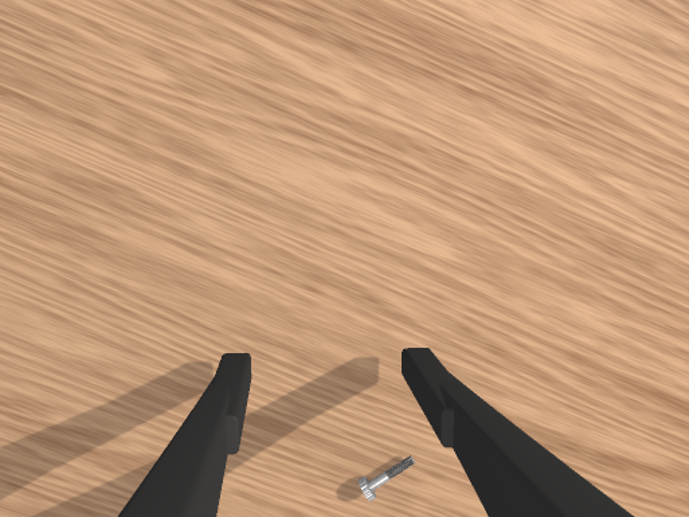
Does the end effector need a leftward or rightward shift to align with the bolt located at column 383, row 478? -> right
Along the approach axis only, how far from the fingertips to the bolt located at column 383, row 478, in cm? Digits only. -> 0.6
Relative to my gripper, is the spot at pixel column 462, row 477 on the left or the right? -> right
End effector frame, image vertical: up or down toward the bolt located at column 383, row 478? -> down
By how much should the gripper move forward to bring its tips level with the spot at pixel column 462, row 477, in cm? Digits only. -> 1.2
